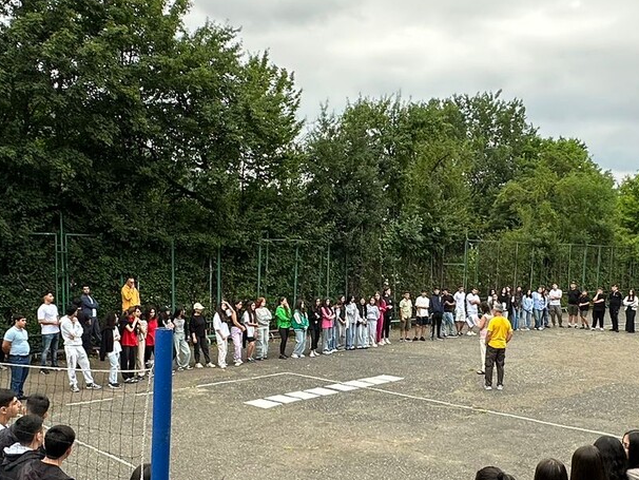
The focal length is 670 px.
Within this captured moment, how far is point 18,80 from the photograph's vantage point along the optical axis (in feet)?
55.4

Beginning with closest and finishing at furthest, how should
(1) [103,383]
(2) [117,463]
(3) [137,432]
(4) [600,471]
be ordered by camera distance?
(4) [600,471] < (2) [117,463] < (3) [137,432] < (1) [103,383]

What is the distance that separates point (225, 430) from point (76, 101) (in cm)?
1058

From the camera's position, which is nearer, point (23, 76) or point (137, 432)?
point (137, 432)

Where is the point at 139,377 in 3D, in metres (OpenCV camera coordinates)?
(-4.02, 3.10, 14.96)

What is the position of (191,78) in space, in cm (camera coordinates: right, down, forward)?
(-337, -421, 1874)

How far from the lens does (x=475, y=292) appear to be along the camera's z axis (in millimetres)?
25811

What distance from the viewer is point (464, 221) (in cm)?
3012

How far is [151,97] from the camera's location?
19.1 m

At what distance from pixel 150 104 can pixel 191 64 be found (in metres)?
1.57

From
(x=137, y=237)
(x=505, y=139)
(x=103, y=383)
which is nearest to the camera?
(x=103, y=383)

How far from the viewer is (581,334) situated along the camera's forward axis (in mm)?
23930

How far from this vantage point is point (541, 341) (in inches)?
870

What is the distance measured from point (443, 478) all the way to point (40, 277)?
12638mm

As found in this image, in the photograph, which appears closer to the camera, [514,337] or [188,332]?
[188,332]

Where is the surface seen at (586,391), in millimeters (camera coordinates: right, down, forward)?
(5682, 3214, 13578)

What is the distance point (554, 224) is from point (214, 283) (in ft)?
83.7

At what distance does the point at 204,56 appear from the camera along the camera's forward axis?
19523mm

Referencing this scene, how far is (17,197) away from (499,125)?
52513 millimetres

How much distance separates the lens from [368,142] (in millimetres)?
24022

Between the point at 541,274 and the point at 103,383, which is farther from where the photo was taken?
the point at 541,274

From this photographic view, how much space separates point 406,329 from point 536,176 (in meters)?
28.1

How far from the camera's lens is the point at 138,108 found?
59.7 feet
